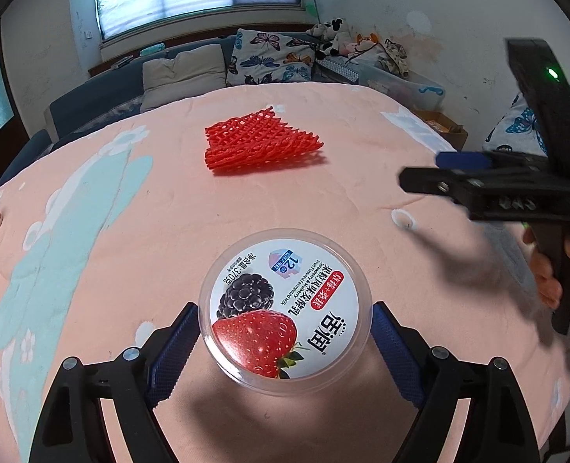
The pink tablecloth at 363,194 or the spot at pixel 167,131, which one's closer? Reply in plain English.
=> The pink tablecloth at 363,194 is nearer.
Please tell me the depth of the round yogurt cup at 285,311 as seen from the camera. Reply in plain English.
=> It's about 10.8 cm away.
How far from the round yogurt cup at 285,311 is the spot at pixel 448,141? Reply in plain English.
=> They're about 111.8 cm apart.
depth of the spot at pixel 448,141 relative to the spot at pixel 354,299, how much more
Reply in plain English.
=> Just about 71.9 cm.
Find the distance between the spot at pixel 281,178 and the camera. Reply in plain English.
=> Its depth is about 23.6 cm.
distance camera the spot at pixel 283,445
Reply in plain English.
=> Its depth is about 9.6 cm.
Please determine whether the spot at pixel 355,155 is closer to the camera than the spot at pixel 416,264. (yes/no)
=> no
